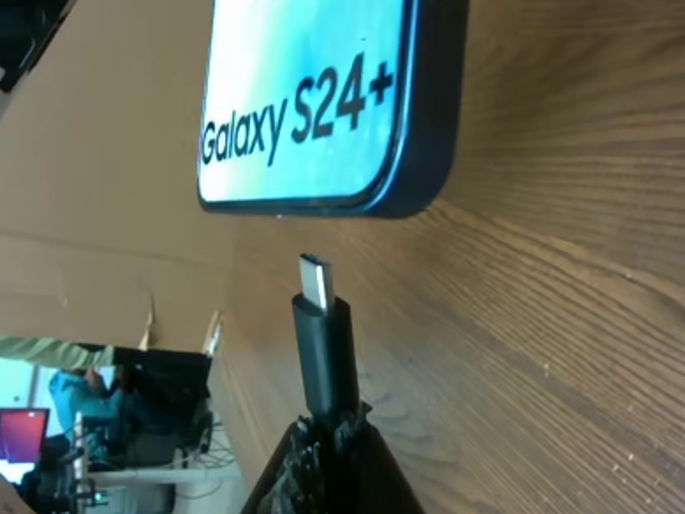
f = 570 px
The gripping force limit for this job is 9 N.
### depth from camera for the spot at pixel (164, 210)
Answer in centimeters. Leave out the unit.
82.2

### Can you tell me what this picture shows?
A gripper holds a black cable with a metal connector pointed toward a Galaxy S24+ phone, above a wood-grain surface, with a cluttered room in the background.

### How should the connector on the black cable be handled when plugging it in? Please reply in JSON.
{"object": "black cable connector", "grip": "hold the black housing behind the metal tip", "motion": "line it up with the port and push in straight", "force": "gentle", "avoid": "bending or twisting the metal tip"}

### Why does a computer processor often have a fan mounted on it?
The fan carries heat away so the processor doesn't overheat.

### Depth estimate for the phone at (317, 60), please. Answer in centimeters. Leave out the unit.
7.4

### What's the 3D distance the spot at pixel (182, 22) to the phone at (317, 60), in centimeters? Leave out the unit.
77.3

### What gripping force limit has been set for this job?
9 N

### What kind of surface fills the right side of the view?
A brown wood-grain surface

